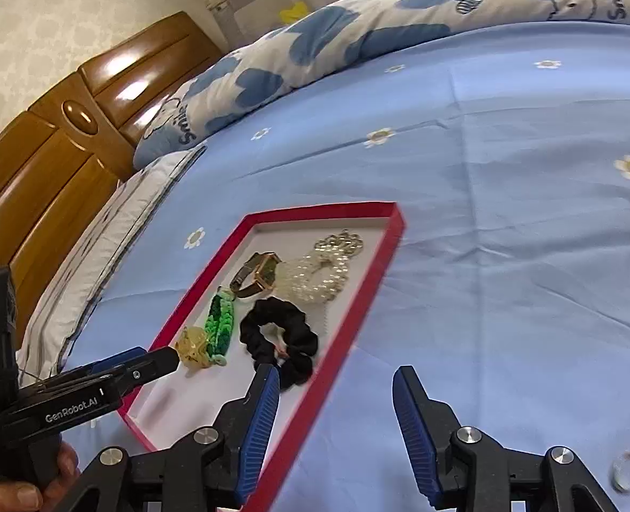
Prompt: What's the camera's distance to pixel (500, 134)?
Response: Approximately 31.6 cm.

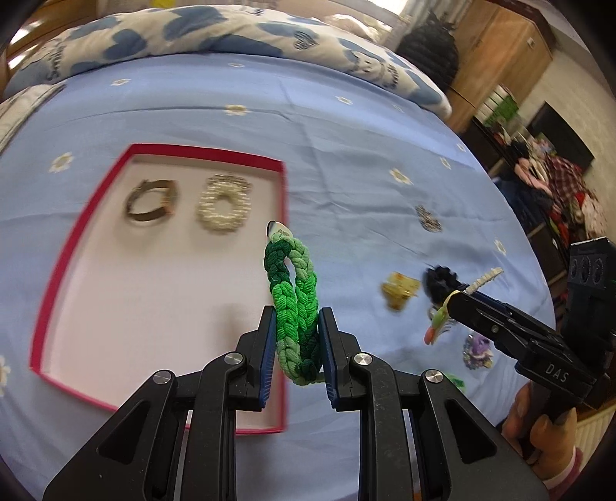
Prompt: What's the camera's distance to pixel (128, 272)?
Response: Approximately 17.8 cm.

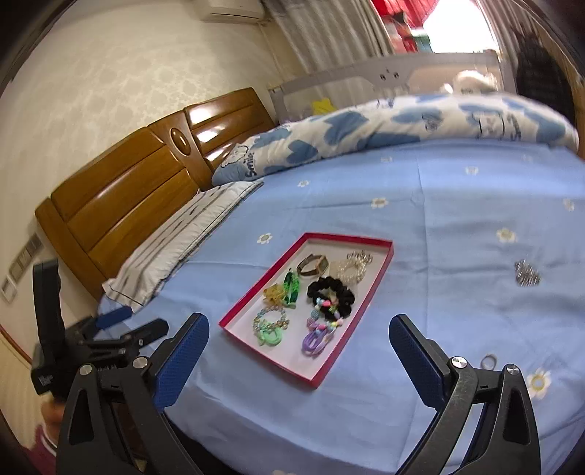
Prompt: What's the camera's distance to pixel (385, 280)?
Response: Approximately 36.2 cm.

